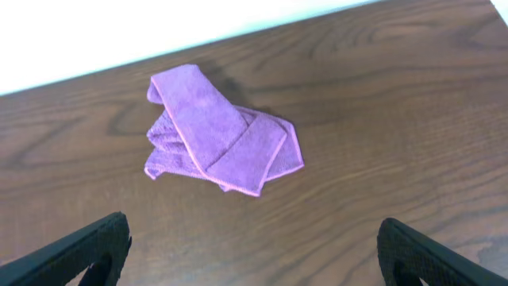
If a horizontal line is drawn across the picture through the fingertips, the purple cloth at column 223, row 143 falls above it.
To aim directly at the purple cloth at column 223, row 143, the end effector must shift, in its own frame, down.
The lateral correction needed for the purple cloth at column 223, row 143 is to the left.
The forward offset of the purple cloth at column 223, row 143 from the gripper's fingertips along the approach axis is 18.7 cm.
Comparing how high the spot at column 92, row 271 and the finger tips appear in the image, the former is lower.
